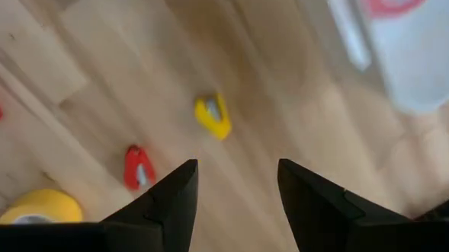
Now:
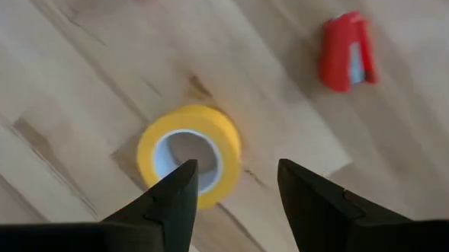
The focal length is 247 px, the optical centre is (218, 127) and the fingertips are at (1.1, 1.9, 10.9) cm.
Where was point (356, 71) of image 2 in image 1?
[143, 178]
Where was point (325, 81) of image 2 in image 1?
[127, 182]
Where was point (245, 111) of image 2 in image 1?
[82, 192]
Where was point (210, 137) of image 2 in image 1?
[51, 217]
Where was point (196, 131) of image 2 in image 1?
[43, 215]
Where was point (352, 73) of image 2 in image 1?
[141, 179]
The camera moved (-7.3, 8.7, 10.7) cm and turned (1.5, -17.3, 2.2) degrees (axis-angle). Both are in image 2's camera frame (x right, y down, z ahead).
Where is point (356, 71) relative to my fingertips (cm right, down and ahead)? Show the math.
Match in image 1: (143, 178)
Lens distortion: small
Without the rotation = (143, 178) rotated by (-1.5, 17.3, -2.2) degrees = (222, 184)
Parallax in x = 222 - 356 = -134 px
Pixels from centre = 222 - 218 = 4 px
Depth = (focal length × move right - pixels from centre × move ahead) / parallax = (247 × (-7.3) - 4 × 10.7) / (-134) = (-1803.1 - 42.8) / (-134) = -1845.9 / (-134) = 13.8 cm
Right of the camera = (x - centre x) × depth / focal length = (356 - 218) × 13.8 / 247 = 7.7 cm
Down from the camera = (y - centre y) × depth / focal length = (71 - 127) × 13.8 / 247 = -3.1 cm
Offset = (right, down, depth) - fingertips = (7.7, -3.1, 13.8) - (1.1, 1.9, 10.9) = (6.6, -5.0, 2.9) cm
Between the fingers? no
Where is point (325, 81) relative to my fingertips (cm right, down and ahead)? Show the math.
Match in image 1: (127, 182)
Lens distortion: small
Without the rotation = (127, 182) rotated by (-1.5, 17.3, -2.2) degrees = (207, 187)
Parallax in x = 207 - 325 = -118 px
Pixels from centre = 207 - 218 = -11 px
Depth = (focal length × move right - pixels from centre × move ahead) / parallax = (247 × (-7.3) - (-11) × 10.7) / (-118) = (-1803.1 - (-117.7)) / (-118) = -1685.4 / (-118) = 14.3 cm
Right of the camera = (x - centre x) × depth / focal length = (325 - 218) × 14.3 / 247 = 6.2 cm
Down from the camera = (y - centre y) × depth / focal length = (81 - 127) × 14.3 / 247 = -2.7 cm
Offset = (right, down, depth) - fingertips = (6.2, -2.7, 14.3) - (1.1, 1.9, 10.9) = (5.1, -4.6, 3.4) cm
Between the fingers? no
